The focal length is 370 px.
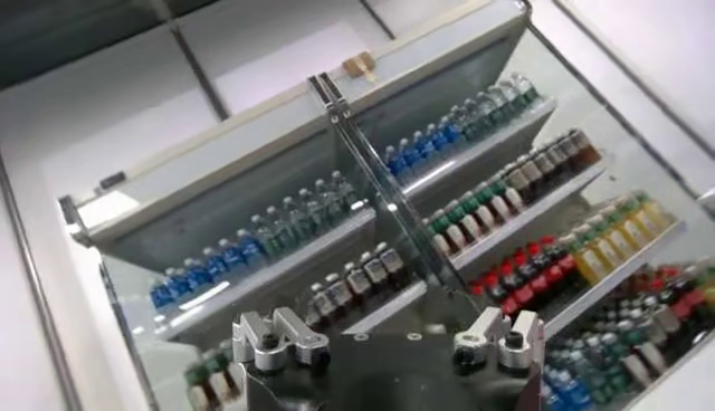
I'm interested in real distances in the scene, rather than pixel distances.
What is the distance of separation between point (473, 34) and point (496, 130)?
41.0 cm

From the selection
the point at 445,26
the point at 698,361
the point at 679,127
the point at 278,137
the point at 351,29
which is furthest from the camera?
the point at 351,29

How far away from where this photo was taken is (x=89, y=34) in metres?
2.492

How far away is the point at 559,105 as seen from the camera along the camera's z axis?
161.7cm

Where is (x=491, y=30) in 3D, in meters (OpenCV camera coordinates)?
(0.559, -0.758, 1.537)

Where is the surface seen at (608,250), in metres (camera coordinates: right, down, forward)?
(0.942, 0.148, 1.375)

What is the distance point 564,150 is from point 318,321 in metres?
1.220

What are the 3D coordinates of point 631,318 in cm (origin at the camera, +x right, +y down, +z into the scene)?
(97.2, 38.1, 129.5)

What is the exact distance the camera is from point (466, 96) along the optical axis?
1.819 m

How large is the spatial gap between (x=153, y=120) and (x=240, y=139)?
1.450m

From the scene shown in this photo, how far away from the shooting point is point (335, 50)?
8.790 feet

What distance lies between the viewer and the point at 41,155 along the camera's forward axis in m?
2.228

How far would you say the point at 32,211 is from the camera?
2097 mm

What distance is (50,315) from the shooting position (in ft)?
6.178

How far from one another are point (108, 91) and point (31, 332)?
5.022 feet

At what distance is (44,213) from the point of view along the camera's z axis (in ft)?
6.885

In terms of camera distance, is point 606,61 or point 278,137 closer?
point 278,137

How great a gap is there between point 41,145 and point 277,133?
1.909m

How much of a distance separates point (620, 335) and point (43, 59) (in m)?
3.575

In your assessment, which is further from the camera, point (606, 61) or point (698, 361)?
point (606, 61)

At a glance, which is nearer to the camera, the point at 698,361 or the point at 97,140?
the point at 698,361

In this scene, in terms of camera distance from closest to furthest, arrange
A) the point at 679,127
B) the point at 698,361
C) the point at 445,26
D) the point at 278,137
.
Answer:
the point at 698,361, the point at 278,137, the point at 445,26, the point at 679,127

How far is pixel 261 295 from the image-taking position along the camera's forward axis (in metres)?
1.425
